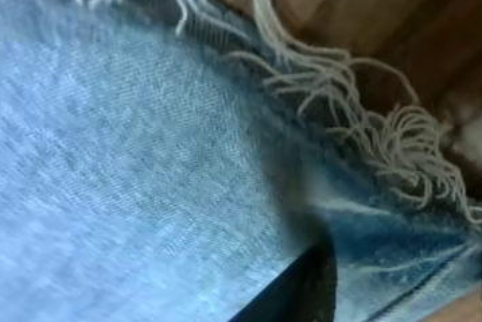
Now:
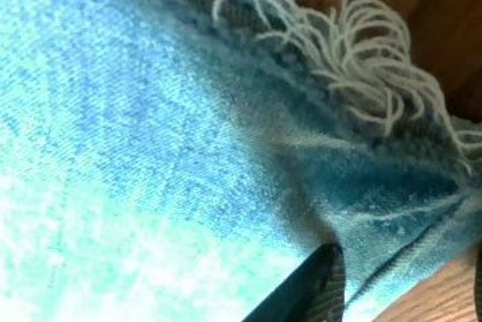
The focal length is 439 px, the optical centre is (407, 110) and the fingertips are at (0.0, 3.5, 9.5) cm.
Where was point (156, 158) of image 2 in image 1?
[195, 203]
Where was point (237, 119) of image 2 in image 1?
[281, 181]
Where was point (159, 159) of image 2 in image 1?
[197, 205]
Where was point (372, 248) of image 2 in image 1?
[370, 297]
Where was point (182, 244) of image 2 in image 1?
[188, 279]
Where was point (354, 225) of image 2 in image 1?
[357, 277]
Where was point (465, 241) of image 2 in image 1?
[459, 289]
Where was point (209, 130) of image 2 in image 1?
[253, 186]
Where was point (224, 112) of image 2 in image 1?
[272, 175]
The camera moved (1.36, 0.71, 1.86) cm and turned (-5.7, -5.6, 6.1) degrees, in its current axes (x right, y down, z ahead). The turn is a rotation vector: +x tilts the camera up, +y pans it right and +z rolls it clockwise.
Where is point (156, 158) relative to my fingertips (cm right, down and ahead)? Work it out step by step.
In image 1: (195, 203)
Lens distortion: small
Without the rotation = (195, 203) rotated by (5.7, 5.6, -6.1) degrees = (257, 174)
Parallax in x = 257 - 156 = 101 px
Pixels from centre = 257 - 407 = -150 px
Depth = (focal length * move right - pixels from centre * move ahead) / parallax = (439 * 1.36 - (-150) * 1.86) / 101 = (597.04 - (-279)) / 101 = 876.04 / 101 = 8.7 cm
Right of the camera = (x - centre x) * depth / focal length = (156 - 407) * 8.7 / 439 = -5.0 cm
Down from the camera = (y - centre y) * depth / focal length = (158 - 110) * 8.7 / 439 = 1.0 cm
Offset = (right, down, depth) - fingertips = (-5.0, 1.0, 8.7) - (0.0, 3.5, 9.5) = (-5.0, -2.5, -0.8) cm
Between the fingers? no
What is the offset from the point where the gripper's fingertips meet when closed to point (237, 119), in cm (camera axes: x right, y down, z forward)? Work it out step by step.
In image 1: (281, 181)
Lens distortion: small
Without the rotation = (281, 181) rotated by (5.7, 5.6, -6.1) degrees = (333, 146)
Parallax in x = 333 - 237 = 96 px
Pixels from centre = 333 - 407 = -74 px
Depth = (focal length * move right - pixels from centre * move ahead) / parallax = (439 * 1.36 - (-74) * 1.86) / 96 = (597.04 - (-137.64)) / 96 = 734.68 / 96 = 7.7 cm
Right of the camera = (x - centre x) * depth / focal length = (237 - 407) * 7.7 / 439 = -3.0 cm
Down from the camera = (y - centre y) * depth / focal length = (119 - 110) * 7.7 / 439 = 0.2 cm
Offset = (right, down, depth) - fingertips = (-3.0, 0.2, 7.7) - (0.0, 3.5, 9.5) = (-3.0, -3.3, -1.8) cm
Between the fingers? no
